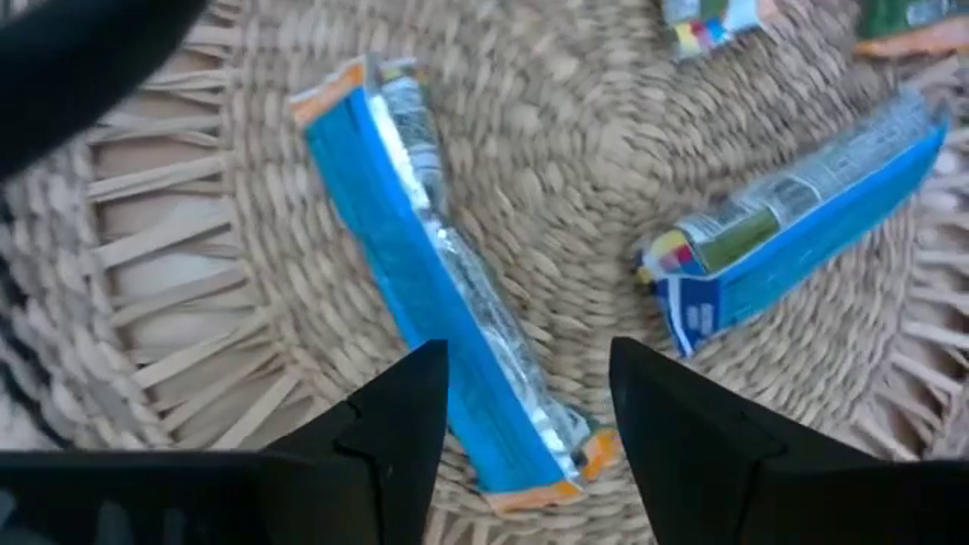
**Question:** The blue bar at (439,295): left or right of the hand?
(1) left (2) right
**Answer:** 1

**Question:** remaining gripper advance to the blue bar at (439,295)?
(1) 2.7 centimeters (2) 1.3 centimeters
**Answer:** 1

